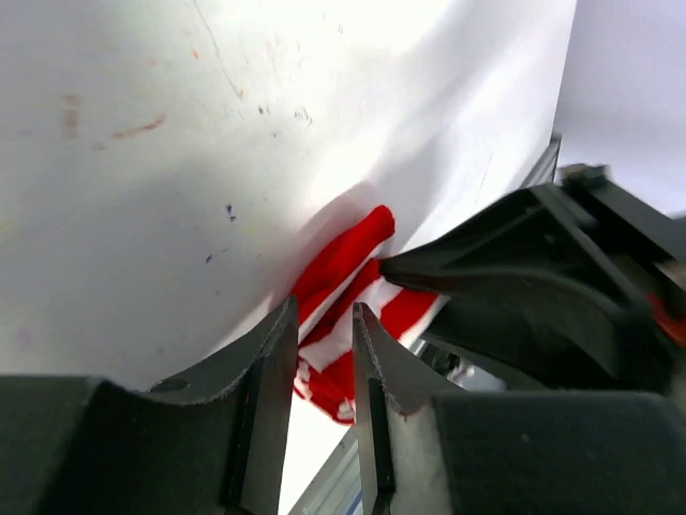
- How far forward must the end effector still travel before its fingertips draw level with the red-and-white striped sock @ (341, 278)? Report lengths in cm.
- Looks like 2.7cm.
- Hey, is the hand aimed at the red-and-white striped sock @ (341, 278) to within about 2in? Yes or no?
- Yes.
